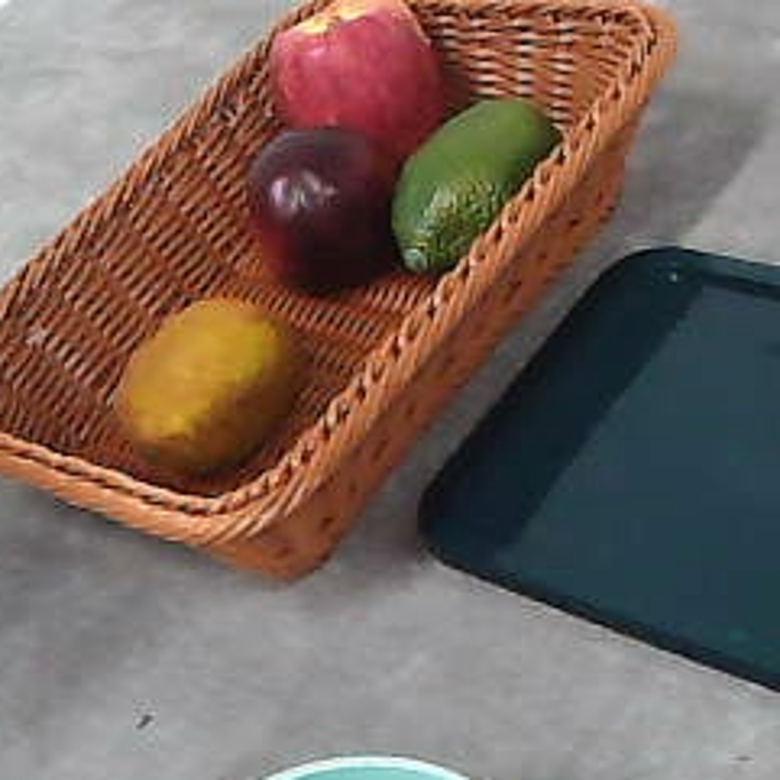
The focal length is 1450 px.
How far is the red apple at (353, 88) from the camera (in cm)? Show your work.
True size ≈ 6.5 cm
Edge pixels: (288, 125), (429, 46)
Size in the image = sqrt((429 - 288)^2 + (125 - 46)^2) = 162 px
Distance from the camera = focal length * true size / size in the image = 1450 * 6.5 / 162 = 58.2 cm
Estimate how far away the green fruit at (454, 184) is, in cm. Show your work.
True size ≈ 7.2 cm
Edge pixels: (401, 248), (525, 102)
Size in the image = sqrt((525 - 401)^2 + (248 - 102)^2) = 192 px
Distance from the camera = focal length * true size / size in the image = 1450 * 7.2 / 192 = 54.4 cm
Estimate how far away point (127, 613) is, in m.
0.521
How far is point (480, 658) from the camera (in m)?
0.462
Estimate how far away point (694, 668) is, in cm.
43.6
